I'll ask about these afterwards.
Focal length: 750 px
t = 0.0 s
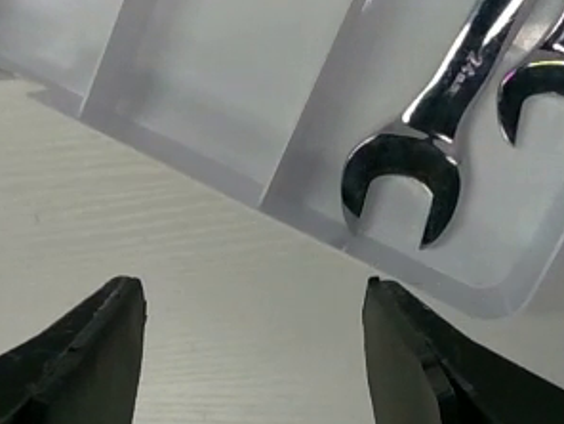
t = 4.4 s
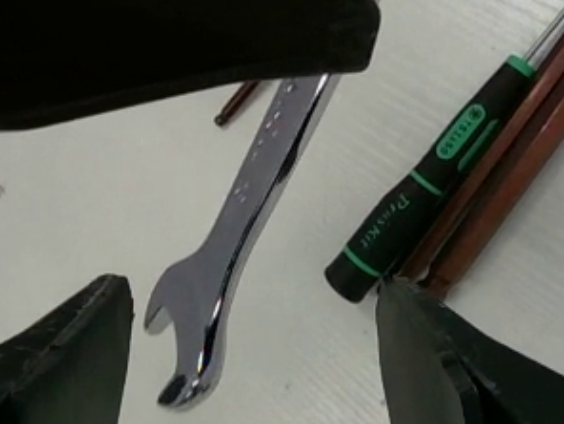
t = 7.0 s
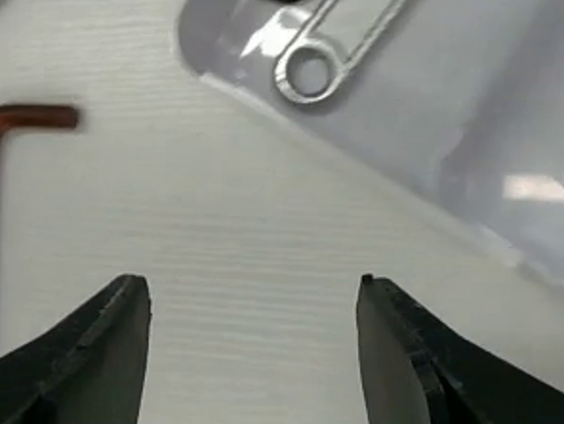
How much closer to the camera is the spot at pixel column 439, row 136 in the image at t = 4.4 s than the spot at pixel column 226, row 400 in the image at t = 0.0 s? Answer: 7.9 cm
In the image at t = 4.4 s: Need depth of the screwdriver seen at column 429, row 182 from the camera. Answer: around 25.0 cm
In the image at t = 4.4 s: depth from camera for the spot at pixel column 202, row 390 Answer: around 17.6 cm
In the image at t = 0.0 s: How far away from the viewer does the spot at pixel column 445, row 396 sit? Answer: around 8.7 cm
